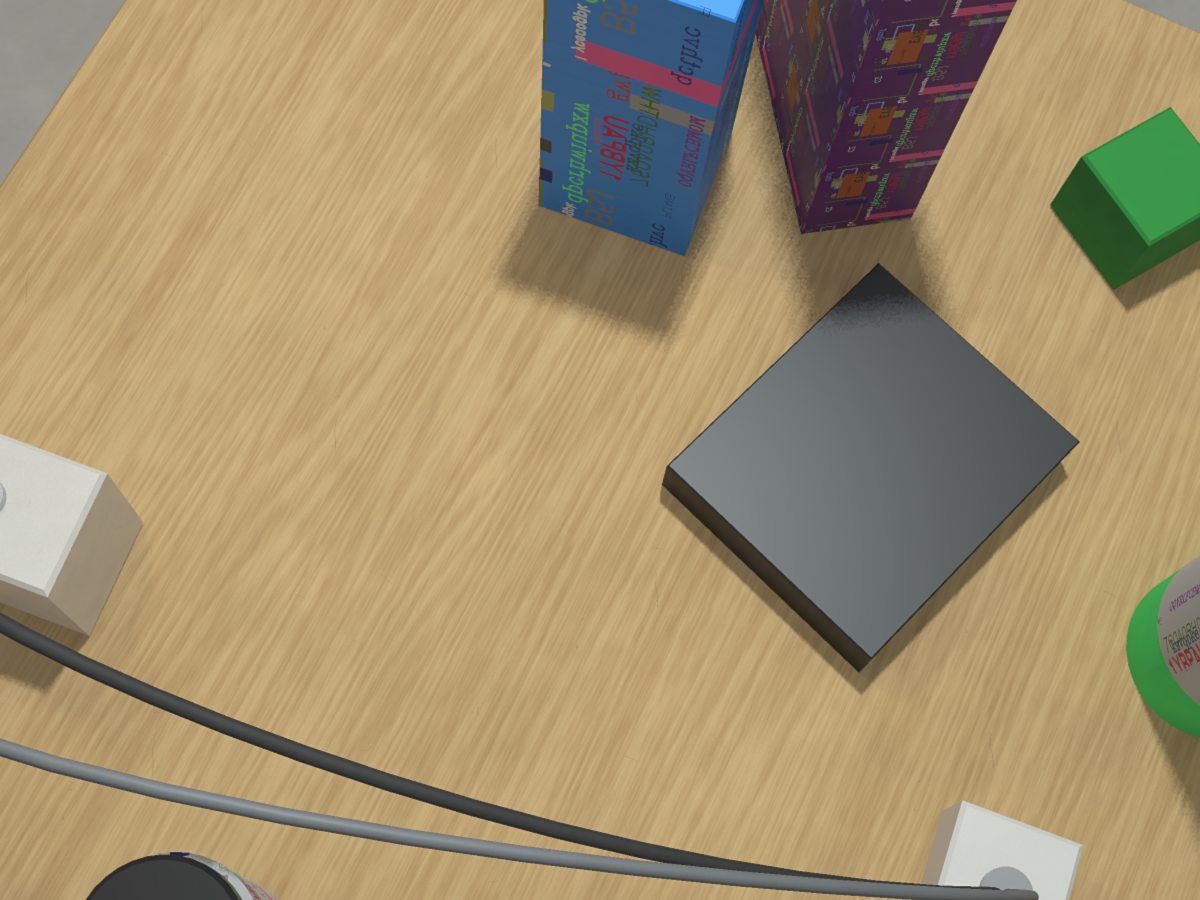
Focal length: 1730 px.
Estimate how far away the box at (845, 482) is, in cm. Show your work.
Physical span ≈ 14.2 cm
Edge pixels: (757, 575), (974, 348)
Apparent span = √((974 - 757)² + (575 - 348)²) = 314 px
Distance = focal length · physical span / apparent span = 1730 · 14.2 / 314 = 78.2 cm
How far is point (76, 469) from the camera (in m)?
0.694
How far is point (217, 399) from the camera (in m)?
0.784
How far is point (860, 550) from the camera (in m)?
0.745
